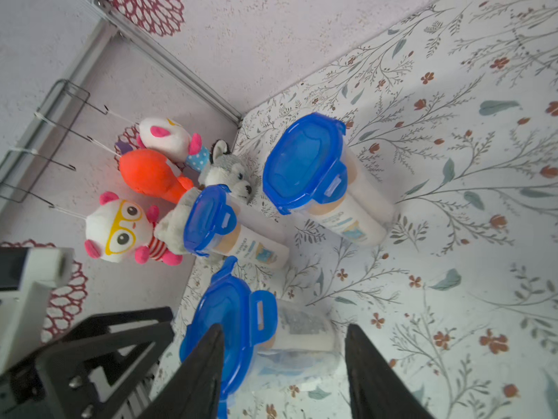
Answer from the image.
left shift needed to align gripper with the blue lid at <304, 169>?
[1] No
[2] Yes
1
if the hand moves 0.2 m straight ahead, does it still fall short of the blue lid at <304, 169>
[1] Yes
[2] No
2
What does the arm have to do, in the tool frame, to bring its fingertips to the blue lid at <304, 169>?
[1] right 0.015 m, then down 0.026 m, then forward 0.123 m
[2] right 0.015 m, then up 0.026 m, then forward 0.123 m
2
